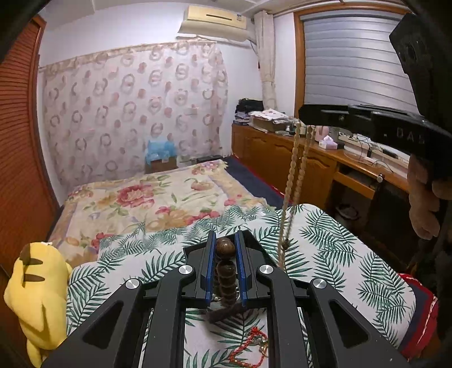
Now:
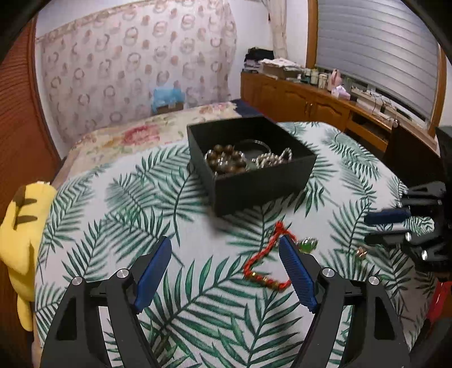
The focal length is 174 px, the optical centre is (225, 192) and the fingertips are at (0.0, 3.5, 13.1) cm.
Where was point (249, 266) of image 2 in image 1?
[233, 355]
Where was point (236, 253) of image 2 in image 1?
[225, 347]
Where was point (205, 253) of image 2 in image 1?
[204, 347]
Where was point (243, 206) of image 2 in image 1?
[230, 314]
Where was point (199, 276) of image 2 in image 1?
[201, 361]
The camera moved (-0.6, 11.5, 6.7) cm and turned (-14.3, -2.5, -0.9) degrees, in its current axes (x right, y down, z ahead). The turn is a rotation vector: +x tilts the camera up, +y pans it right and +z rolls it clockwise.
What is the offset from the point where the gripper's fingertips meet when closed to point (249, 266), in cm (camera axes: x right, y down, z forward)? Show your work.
Match in image 1: (233, 355)
Lens distortion: too large to triangulate
Depth: about 14.6 cm
Right of the camera: about 2.2 cm
Down from the camera: about 6.6 cm
From the fingertips = (right, down, depth) - fingertips = (2.2, 6.6, 14.6) - (0.0, 3.5, 13.1) = (2.2, 3.1, 1.5) cm
Would closing now pinch that exact spot? no
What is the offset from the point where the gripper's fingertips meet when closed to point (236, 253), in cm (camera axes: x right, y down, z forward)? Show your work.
Match in image 1: (225, 347)
Lens distortion: too large to triangulate
Depth: about 15.9 cm
Right of the camera: about 1.0 cm
Down from the camera: about 5.8 cm
From the fingertips = (right, down, depth) - fingertips = (1.0, 5.8, 15.9) - (0.0, 3.5, 13.1) = (1.0, 2.3, 2.8) cm
Would closing now pinch that exact spot? no
